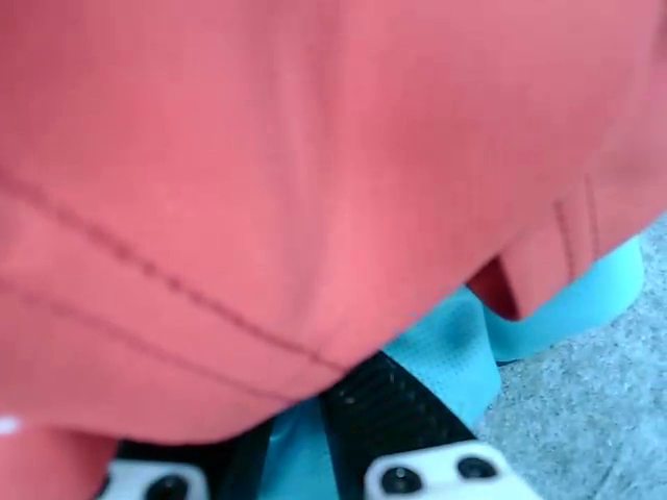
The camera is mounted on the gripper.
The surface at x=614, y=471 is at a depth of 17.1 cm.
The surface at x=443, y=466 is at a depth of 7.5 cm.
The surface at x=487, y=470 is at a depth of 7.6 cm.
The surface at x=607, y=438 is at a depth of 17.4 cm.
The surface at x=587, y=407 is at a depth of 17.4 cm.
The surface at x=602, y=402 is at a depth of 17.4 cm.
